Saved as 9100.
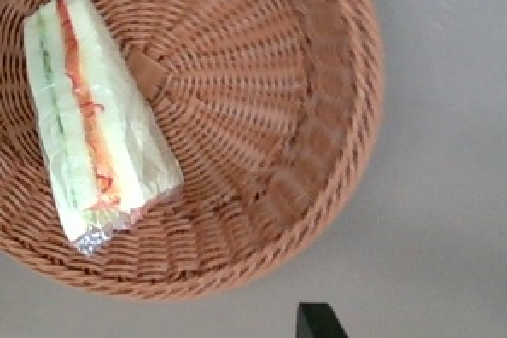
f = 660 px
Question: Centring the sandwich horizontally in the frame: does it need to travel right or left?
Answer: Right.

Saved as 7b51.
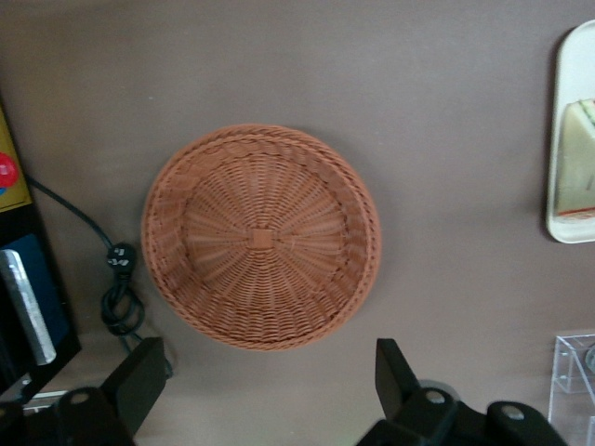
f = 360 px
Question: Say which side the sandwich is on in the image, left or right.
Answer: Right.

